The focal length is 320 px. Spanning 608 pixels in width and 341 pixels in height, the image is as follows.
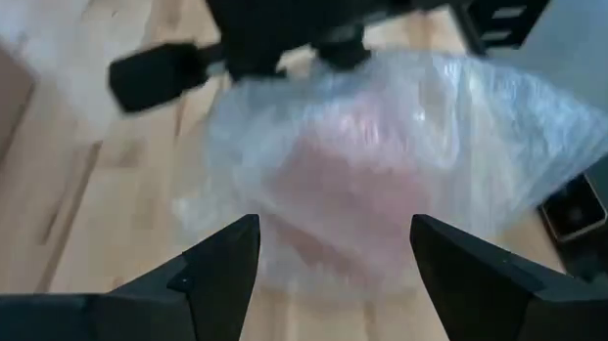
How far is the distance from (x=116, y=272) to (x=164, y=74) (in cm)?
15.8

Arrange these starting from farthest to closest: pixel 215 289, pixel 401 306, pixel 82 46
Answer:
pixel 82 46, pixel 401 306, pixel 215 289

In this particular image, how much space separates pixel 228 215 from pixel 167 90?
0.12 m

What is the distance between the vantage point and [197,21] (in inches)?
15.23

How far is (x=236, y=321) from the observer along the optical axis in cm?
8.3

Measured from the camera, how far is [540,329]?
5.4 centimetres

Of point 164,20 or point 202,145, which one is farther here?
point 164,20

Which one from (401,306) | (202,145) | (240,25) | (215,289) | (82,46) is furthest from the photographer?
(82,46)

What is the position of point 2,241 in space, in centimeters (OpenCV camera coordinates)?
(-23.2, 5.5, 24.6)

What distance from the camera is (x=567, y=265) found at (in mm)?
208

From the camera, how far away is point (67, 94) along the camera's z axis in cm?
33.1

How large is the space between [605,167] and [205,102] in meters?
0.32

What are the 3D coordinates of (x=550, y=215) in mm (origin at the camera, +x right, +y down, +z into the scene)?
(176, 32, 220)

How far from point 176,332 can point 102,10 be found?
490 mm

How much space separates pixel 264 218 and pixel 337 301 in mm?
74

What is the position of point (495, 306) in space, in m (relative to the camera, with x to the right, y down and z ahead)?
(0.041, 0.029, 0.065)

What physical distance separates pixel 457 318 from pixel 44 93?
419mm

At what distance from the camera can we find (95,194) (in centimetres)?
26.4

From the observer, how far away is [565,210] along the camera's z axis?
0.682 ft

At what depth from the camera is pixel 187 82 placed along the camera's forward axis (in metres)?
0.16

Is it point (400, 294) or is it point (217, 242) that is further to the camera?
point (400, 294)

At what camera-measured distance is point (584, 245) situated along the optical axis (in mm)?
197

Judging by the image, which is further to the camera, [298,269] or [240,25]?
[298,269]
